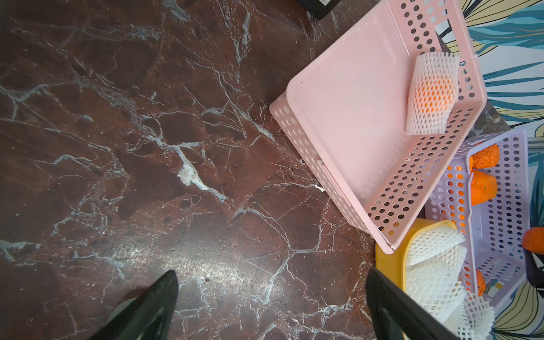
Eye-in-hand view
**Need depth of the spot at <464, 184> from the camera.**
34.2 cm

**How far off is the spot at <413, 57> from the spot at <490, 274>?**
52.8 cm

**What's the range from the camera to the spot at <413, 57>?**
37.4 cm

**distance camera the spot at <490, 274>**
46.9 cm

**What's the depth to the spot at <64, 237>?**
19.2 cm

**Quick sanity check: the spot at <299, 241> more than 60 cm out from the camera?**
No

